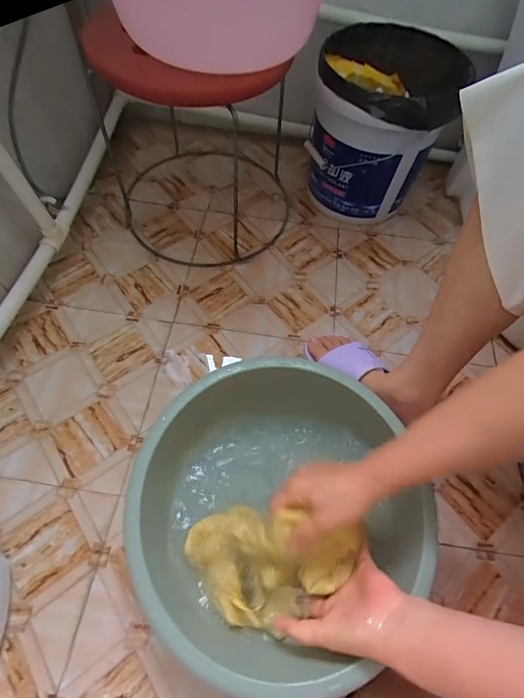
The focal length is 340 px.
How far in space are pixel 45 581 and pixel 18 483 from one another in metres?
0.13

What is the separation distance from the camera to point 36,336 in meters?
0.59

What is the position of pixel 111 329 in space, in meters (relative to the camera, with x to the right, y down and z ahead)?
(-0.269, -0.035, 0.609)

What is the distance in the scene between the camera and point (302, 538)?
0.36 meters

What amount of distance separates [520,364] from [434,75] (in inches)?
26.84

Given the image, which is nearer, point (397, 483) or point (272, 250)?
point (397, 483)

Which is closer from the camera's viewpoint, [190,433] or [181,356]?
[190,433]

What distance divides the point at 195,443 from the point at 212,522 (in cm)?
10.8

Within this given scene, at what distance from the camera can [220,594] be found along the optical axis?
394 millimetres

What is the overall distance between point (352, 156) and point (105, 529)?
2.378 feet

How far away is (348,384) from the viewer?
45.5 centimetres

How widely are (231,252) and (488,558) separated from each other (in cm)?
66.0

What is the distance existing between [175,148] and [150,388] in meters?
0.60

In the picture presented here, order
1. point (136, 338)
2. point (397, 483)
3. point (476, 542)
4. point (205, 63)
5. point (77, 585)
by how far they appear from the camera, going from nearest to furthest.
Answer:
point (397, 483) → point (77, 585) → point (476, 542) → point (136, 338) → point (205, 63)

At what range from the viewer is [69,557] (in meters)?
0.45

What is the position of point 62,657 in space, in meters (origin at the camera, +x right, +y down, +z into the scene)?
(-0.236, 0.365, 0.402)

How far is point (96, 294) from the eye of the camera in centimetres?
63.8

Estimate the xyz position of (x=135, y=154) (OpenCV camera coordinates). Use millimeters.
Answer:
(-301, -464, 812)

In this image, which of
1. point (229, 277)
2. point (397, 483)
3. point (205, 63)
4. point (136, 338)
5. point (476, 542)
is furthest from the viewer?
point (205, 63)

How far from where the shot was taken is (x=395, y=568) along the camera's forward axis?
1.306 feet

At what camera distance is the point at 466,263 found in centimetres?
36.9

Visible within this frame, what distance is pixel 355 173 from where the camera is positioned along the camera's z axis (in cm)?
64.5
